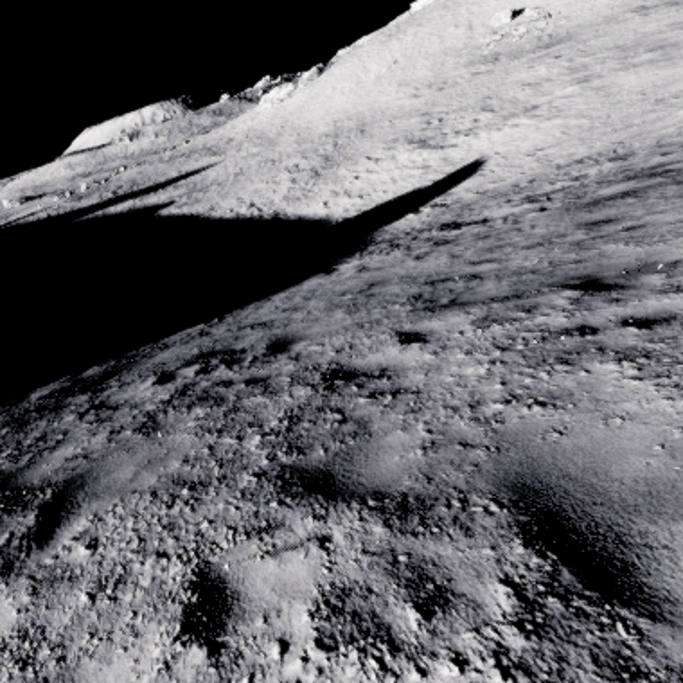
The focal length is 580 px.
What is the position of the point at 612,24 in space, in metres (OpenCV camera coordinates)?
(21.20, -25.53, 47.46)

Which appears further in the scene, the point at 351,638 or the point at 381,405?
the point at 381,405

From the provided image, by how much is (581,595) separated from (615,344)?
274 cm

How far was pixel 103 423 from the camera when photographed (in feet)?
23.9

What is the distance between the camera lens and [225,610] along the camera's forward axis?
10.8 ft

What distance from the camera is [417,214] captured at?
27297mm

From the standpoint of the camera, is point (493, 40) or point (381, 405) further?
point (493, 40)

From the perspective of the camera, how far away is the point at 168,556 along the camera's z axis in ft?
12.7

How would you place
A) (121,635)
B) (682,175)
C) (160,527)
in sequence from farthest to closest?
(682,175), (160,527), (121,635)

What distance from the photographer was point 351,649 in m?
2.83

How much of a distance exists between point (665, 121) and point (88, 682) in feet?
82.1

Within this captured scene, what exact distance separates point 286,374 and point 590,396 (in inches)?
142

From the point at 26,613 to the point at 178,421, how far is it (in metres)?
2.83

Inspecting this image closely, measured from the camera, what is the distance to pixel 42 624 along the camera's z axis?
3.62 metres

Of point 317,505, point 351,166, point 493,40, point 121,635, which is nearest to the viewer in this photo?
point 121,635

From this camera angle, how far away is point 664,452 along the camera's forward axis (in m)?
3.53

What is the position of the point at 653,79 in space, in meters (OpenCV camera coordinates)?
(15.06, -13.02, 29.84)

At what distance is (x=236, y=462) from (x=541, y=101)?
3761 centimetres

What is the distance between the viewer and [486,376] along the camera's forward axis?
5192 millimetres

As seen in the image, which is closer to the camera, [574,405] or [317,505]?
[317,505]

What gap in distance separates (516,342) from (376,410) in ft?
5.02

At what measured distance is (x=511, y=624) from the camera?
2730mm

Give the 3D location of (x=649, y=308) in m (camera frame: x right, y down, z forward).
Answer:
(2.62, -0.33, 5.48)
